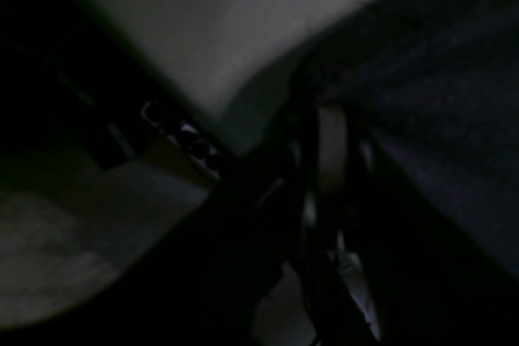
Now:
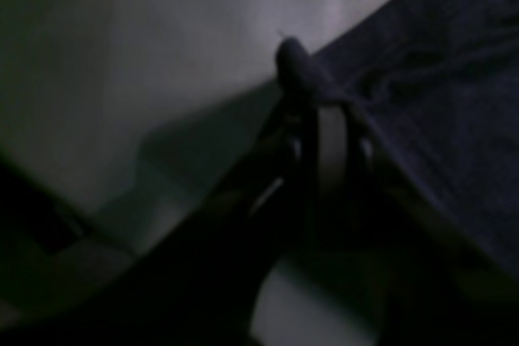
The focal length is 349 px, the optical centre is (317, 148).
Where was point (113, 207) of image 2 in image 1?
[236, 102]
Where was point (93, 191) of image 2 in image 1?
[214, 78]
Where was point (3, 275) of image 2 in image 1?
[60, 184]
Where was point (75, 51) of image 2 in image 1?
out of view
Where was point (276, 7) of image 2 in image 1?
out of view
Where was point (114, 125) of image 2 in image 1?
out of view
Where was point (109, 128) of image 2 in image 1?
out of view
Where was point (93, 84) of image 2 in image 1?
out of view
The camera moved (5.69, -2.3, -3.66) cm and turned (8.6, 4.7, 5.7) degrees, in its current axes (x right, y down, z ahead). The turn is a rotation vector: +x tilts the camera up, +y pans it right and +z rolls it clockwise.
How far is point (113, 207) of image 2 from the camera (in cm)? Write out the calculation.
Match in image 1: (236, 102)
Lens distortion: small
With the camera's turn undone = (236, 102) rotated by (-8.6, -4.7, -5.7) degrees = (204, 164)
Parallax in x = 204 - 113 = 91 px
Pixels from centre = 204 - 317 = -113 px
Depth = (focal length * move right - pixels from centre * move ahead) / parallax = (349 * 5.69 - (-113) * (-3.66)) / 91 = (1985.81 - 413.58) / 91 = 1572.23 / 91 = 17.3 cm
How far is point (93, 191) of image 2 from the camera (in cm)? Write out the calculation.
Match in image 1: (214, 78)
Lens distortion: small
With the camera's turn undone = (214, 78) rotated by (-8.6, -4.7, -5.7) degrees = (180, 142)
Parallax in x = 180 - 93 = 87 px
Pixels from centre = 180 - 317 = -137 px
Depth = (focal length * move right - pixels from centre * move ahead) / parallax = (349 * 5.69 - (-137) * (-3.66)) / 87 = (1985.81 - 501.42) / 87 = 1484.39 / 87 = 17.1 cm
